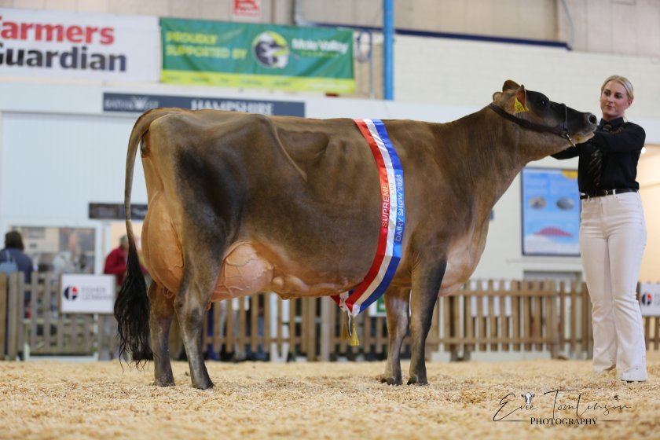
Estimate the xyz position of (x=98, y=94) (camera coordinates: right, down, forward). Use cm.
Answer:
(-365, -198, 1204)

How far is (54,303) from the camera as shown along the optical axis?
1005 cm

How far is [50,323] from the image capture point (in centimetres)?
945

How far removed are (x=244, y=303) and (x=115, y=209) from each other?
399cm

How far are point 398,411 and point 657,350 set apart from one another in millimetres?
8546

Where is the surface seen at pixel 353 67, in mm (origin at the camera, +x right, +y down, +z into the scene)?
(379, -2417, 12062)

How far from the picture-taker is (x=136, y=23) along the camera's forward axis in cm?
1155

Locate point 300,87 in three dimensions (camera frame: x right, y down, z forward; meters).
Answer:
(-0.46, -2.06, 11.87)

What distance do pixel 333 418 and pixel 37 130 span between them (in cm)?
1025

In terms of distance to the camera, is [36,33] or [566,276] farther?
[566,276]

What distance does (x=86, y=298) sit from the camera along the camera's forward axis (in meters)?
9.48

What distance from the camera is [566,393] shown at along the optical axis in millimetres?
4133

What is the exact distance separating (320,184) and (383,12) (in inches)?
366

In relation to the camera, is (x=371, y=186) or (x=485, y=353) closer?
(x=371, y=186)

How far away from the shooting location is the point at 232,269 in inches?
176

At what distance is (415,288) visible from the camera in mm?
4719

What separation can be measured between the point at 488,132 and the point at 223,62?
7.42 metres

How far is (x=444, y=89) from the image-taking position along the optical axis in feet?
47.3

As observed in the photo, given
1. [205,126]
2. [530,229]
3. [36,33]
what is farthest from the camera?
[530,229]

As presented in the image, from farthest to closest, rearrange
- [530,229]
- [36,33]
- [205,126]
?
1. [530,229]
2. [36,33]
3. [205,126]

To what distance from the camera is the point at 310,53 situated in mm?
11992

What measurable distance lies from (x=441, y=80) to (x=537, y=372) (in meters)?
8.84

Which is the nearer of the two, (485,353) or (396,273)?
(396,273)
